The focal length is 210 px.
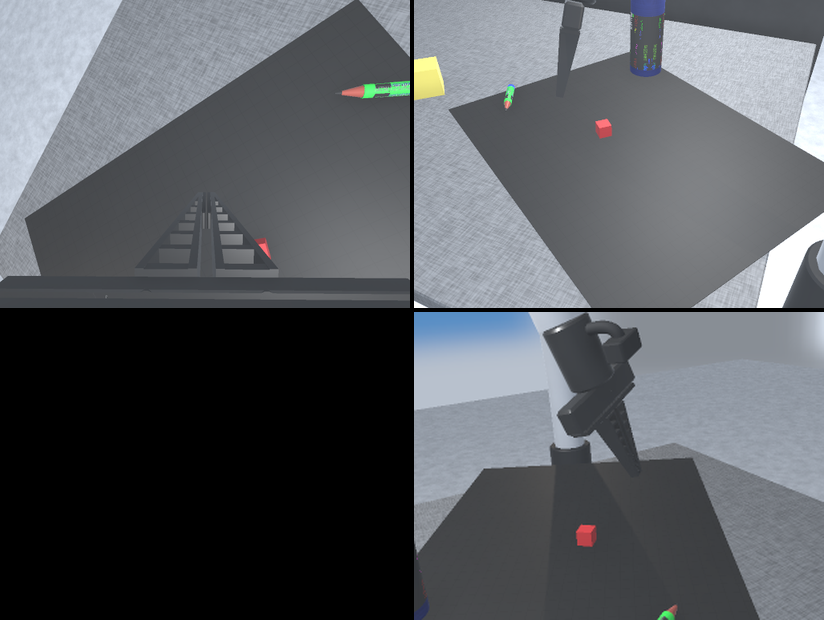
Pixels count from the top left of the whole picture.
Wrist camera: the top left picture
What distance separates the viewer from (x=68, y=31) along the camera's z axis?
1.30m

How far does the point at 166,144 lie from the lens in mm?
290

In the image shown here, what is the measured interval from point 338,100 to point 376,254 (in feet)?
0.54

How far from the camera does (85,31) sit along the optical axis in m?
1.26

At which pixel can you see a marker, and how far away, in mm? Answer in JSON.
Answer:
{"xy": [378, 90], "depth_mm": 212}

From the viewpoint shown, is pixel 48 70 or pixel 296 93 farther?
pixel 48 70

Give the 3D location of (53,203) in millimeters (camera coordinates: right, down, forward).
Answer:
(-243, 80, 339)

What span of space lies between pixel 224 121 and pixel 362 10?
195 mm

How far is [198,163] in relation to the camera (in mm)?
274

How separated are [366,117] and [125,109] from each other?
307mm

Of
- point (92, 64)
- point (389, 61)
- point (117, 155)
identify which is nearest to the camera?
point (389, 61)

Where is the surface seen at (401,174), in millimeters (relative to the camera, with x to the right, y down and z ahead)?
(198, 20, 211)

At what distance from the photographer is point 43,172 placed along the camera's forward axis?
0.35 meters

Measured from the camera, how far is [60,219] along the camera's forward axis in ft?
1.09

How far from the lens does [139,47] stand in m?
0.32

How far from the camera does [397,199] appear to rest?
210 millimetres

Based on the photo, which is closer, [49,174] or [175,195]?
[175,195]

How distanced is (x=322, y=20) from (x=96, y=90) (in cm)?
33.0
